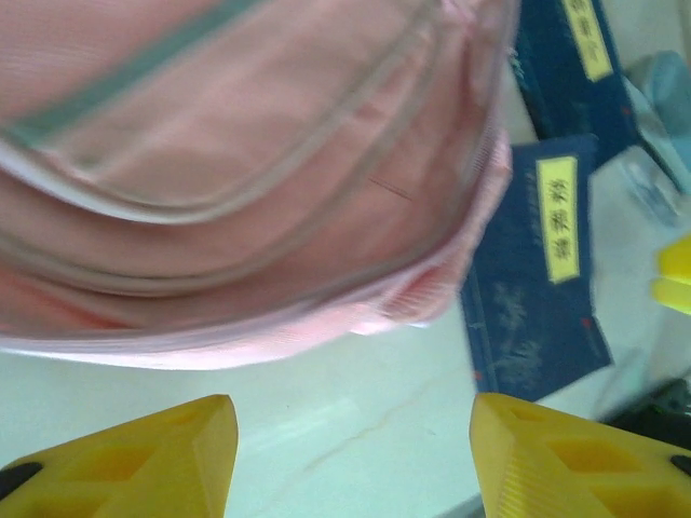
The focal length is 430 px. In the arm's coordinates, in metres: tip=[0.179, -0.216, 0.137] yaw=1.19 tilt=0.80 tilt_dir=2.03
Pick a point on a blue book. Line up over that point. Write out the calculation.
Blue book: at (536, 340)
Where the gripper would land: (234, 373)
Gap right in the image: about 0.231 m
Gap up in the image: about -0.001 m
Image right, in the arm's axes = (cos(yaw), sin(yaw)) = (cos(1.19), sin(1.19)) = (0.372, 0.928)
Image up, in the arm's axes = (-sin(yaw), cos(yaw)) = (-0.928, 0.372)
Move = gap right * image right + gap up * image up = 0.231 * (0.372, 0.928) + (-0.001) * (-0.928, 0.372) = (0.087, 0.214) m
Target = tip + move = (0.179, -0.216) + (0.087, 0.214) = (0.266, -0.002) m
Length of the move = sqrt(0.087^2 + 0.214^2) = 0.231 m
Lined up to begin with (within 0.02 m)? 0.231 >= 0.02, so no
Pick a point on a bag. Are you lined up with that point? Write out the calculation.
Bag: at (243, 182)
Where the gripper would land: (234, 373)
Gap right in the image: about -0.004 m
Gap up in the image: about 0.069 m
Image right, in the arm's axes = (cos(yaw), sin(yaw)) = (cos(1.19), sin(1.19)) = (0.372, 0.928)
Image up, in the arm's axes = (-sin(yaw), cos(yaw)) = (-0.928, 0.372)
Move = gap right * image right + gap up * image up = -0.004 * (0.372, 0.928) + 0.069 * (-0.928, 0.372) = (-0.066, 0.022) m
Target = tip + move = (0.179, -0.216) + (-0.066, 0.022) = (0.113, -0.194) m
Length of the move = sqrt((-0.066)^2 + 0.022^2) = 0.070 m
Lined up (within 0.02 m)? 0.070 >= 0.02, so no
